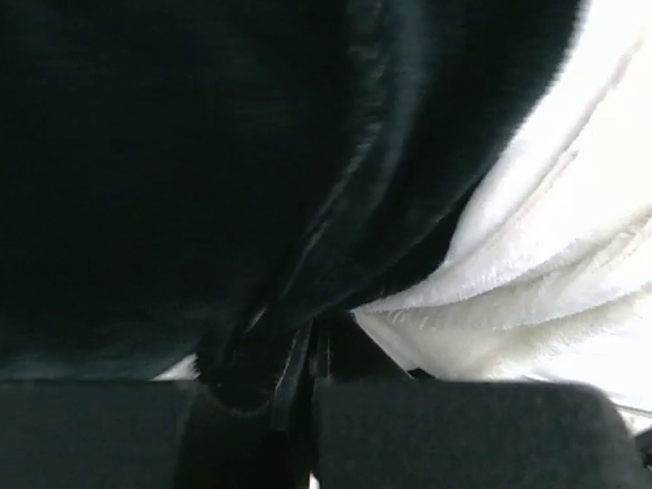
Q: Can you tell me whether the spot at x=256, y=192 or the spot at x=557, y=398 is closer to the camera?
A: The spot at x=557, y=398
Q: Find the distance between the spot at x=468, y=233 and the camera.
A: 3.8 inches
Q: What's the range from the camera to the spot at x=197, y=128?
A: 3.3 inches
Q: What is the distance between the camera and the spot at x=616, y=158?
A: 3.4 inches
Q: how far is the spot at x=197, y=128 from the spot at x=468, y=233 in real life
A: 2.0 inches
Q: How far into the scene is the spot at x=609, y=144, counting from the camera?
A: 3.4 inches
